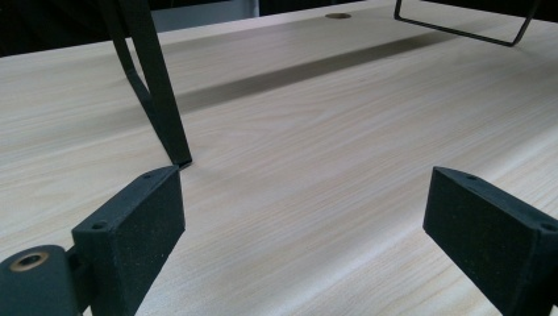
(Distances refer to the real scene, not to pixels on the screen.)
The spot at (375, 236) and the spot at (361, 146) sit about four inches from each other.
Taking depth into account, the spot at (196, 254) and the spot at (340, 281) are three inches apart.
From the viewpoint of this photo, the spot at (340, 281) is six inches away.
The depth of the spot at (57, 44) is sixty-eight inches.
